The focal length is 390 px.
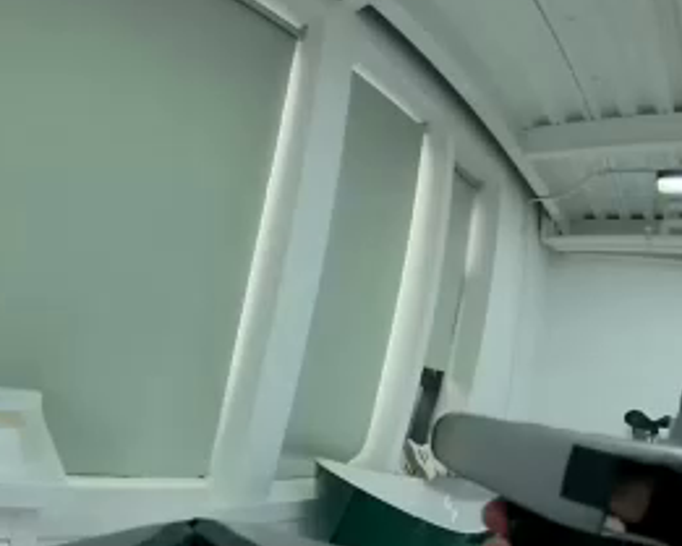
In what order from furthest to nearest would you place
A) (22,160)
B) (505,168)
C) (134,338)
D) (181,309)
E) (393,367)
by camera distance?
1. (505,168)
2. (393,367)
3. (181,309)
4. (134,338)
5. (22,160)

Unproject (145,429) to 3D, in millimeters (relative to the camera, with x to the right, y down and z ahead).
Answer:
(-682, 569, 1216)

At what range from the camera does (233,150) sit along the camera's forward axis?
1491mm

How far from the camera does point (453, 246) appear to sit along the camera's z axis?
9.106ft

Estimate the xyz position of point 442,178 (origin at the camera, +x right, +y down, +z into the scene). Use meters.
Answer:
(0.578, -0.524, 2.329)

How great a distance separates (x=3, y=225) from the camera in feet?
2.865

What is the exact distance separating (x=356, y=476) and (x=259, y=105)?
154.1 cm

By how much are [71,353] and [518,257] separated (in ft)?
10.266

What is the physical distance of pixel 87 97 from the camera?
106.5cm

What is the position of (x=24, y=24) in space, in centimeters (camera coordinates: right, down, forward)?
(-90.6, -85.7, 89.8)

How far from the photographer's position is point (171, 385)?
4.254 feet

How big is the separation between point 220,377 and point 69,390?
0.598m

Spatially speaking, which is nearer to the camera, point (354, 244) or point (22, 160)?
point (22, 160)

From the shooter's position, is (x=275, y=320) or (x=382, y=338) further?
(x=382, y=338)

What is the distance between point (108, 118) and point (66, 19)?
1.260ft

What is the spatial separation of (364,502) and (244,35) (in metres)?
1.904

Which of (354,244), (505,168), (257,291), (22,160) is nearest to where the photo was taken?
(22,160)

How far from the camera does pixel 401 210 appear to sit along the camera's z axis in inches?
88.48

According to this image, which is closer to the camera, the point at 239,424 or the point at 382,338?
the point at 239,424

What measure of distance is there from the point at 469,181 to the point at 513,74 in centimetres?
83.8

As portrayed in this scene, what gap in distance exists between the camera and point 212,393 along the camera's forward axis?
143.5 cm

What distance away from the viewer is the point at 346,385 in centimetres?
195.9

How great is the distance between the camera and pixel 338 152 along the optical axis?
1694 mm
